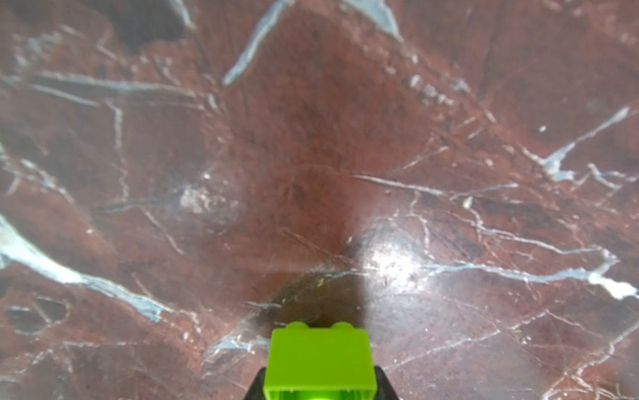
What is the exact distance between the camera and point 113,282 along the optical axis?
8.9cm

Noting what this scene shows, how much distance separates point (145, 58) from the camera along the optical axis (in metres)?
0.06

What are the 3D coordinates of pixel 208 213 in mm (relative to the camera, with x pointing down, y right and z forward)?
(4, -32, 80)

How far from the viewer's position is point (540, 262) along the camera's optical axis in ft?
0.29

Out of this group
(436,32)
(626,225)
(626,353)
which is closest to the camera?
(436,32)

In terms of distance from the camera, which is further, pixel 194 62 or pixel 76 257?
pixel 76 257

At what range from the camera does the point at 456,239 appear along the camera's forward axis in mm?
85

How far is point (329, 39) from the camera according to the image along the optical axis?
0.206 feet

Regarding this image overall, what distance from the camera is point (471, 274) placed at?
9.0cm

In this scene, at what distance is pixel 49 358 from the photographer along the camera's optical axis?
10.4cm

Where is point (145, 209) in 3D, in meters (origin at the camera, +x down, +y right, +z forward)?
(0.003, -0.049, 0.079)

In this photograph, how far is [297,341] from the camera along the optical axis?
0.280 ft

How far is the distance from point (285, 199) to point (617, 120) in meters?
0.09

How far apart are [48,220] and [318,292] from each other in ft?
0.27

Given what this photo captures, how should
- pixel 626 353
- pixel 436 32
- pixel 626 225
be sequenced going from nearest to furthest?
pixel 436 32 → pixel 626 225 → pixel 626 353

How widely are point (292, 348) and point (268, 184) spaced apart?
4.7cm

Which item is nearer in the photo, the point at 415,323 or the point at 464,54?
the point at 464,54

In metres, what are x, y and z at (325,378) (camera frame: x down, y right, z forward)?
(0.047, 0.002, 0.076)

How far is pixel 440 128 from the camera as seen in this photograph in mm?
71

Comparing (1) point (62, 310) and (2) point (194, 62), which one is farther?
(1) point (62, 310)

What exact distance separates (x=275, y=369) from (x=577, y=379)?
131 millimetres

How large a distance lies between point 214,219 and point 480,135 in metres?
0.07
